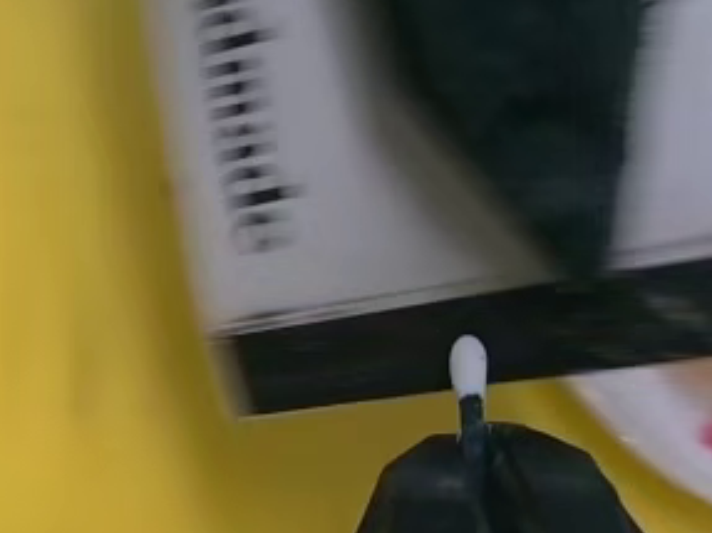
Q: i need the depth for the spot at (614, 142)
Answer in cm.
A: Maybe 10.1 cm.
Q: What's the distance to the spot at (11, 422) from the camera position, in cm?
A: Around 15.9 cm.
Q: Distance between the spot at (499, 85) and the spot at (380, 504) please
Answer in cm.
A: I'd say 4.7 cm.
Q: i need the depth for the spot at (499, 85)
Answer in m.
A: The depth is 0.102 m.
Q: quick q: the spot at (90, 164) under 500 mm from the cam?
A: Yep
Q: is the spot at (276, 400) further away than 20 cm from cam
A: Nope
